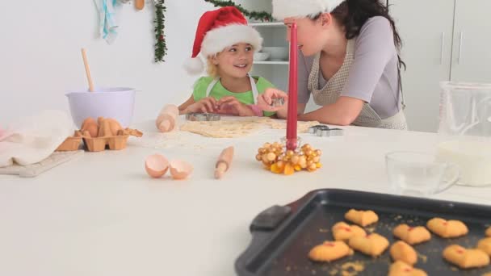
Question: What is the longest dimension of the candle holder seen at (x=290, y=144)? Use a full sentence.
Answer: Lengthwise, the candle holder seen at (x=290, y=144) comes in at around 0.31 m.

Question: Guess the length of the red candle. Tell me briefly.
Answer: The estimated length of the red candle is 0.26 m.

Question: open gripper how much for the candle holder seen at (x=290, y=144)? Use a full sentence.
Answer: A gripper closing on the candle holder seen at (x=290, y=144) needs an opening of about 0.12 m.

